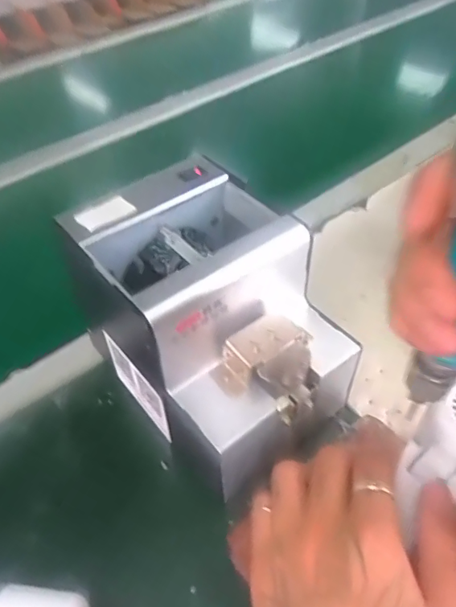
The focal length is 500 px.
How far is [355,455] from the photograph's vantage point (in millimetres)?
274

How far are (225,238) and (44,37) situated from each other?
34.24 inches

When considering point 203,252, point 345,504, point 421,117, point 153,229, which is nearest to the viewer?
point 345,504

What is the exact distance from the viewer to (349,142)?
1551 mm

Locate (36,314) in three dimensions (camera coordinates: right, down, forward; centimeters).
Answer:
(-25.5, 1.5, 67.0)

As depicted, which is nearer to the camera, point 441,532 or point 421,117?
point 441,532

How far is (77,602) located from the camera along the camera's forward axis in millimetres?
279

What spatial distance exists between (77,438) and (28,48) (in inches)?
37.36

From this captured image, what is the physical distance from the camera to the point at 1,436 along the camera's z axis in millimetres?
379

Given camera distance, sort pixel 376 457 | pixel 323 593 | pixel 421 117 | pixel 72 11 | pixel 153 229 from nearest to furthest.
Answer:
pixel 323 593, pixel 376 457, pixel 153 229, pixel 72 11, pixel 421 117

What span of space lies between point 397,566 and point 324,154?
1.53 metres

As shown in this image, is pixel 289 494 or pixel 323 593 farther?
pixel 289 494

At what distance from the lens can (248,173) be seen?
5.413 feet

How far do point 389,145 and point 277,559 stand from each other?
1.51m

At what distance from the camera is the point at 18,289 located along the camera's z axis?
0.66 meters

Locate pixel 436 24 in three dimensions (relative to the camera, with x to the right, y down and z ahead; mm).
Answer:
(468, -627, 1127)

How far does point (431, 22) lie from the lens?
1120 mm

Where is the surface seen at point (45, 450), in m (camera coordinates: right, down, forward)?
(-0.137, 0.110, 0.375)

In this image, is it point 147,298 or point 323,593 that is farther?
point 147,298

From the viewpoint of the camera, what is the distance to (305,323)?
13.83 inches

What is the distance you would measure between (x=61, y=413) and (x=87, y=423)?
0.02 metres

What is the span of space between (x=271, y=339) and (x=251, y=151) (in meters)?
1.34

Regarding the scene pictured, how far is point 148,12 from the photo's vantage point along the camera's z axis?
111.1 centimetres
